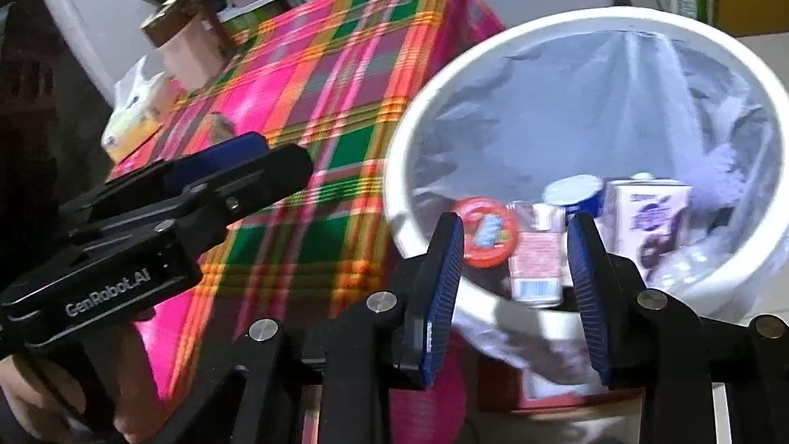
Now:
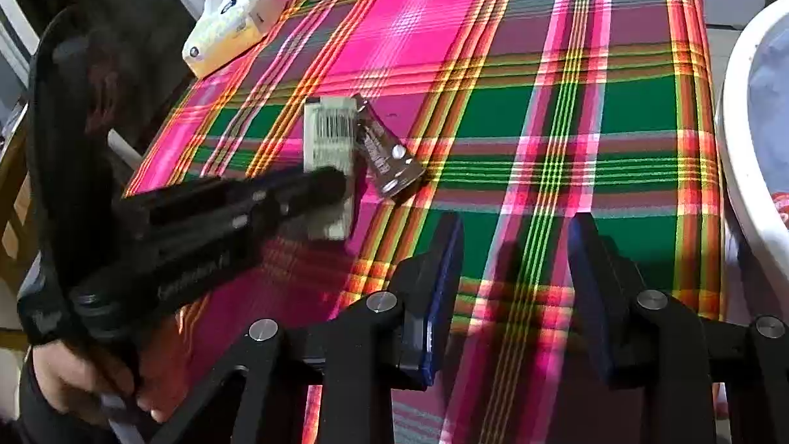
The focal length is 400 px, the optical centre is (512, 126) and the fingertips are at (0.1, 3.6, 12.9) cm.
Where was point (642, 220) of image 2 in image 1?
[333, 221]
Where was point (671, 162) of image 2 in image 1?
[357, 182]
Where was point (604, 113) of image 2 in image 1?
[332, 156]
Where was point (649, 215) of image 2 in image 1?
[337, 217]
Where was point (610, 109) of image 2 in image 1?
[336, 152]
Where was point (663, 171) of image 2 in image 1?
[351, 189]
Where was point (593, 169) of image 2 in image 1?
[316, 193]
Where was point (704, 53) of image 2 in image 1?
[408, 102]
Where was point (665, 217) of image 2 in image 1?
[344, 217]
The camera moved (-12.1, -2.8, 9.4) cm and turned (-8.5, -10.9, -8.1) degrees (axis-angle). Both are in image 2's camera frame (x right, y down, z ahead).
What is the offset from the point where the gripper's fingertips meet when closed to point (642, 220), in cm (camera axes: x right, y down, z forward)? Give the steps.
In image 1: (333, 221)
Lens distortion: too large to triangulate
Estimated depth ~ 15.2 cm
Right of the camera ~ 5.2 cm
Down from the camera ~ 3.8 cm
Offset = (right, down, depth) - fingertips = (5.2, 3.8, 15.2) - (0.1, 3.6, 12.9) = (5.1, 0.2, 2.3) cm
Would closing now pinch that exact spot? no
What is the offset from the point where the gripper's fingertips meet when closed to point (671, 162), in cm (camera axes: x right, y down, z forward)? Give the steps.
In image 1: (357, 182)
Lens distortion: too large to triangulate
Estimated depth ~ 16.3 cm
Right of the camera ~ 6.9 cm
Down from the camera ~ 1.6 cm
Offset = (right, down, depth) - fingertips = (6.9, 1.6, 16.3) - (0.1, 3.6, 12.9) = (6.8, -2.0, 3.4) cm
Would closing now pinch that exact spot? no
